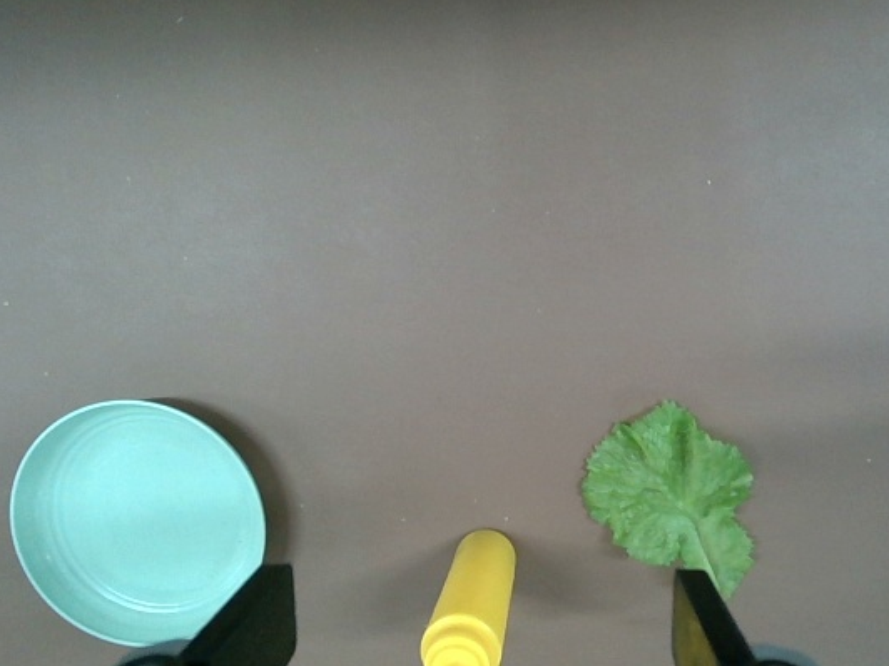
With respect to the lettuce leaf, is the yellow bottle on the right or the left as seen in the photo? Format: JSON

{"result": "left"}

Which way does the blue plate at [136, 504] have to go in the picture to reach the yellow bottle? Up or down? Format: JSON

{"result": "down"}

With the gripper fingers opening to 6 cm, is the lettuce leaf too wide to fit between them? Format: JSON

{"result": true}

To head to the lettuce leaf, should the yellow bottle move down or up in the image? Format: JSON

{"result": "up"}

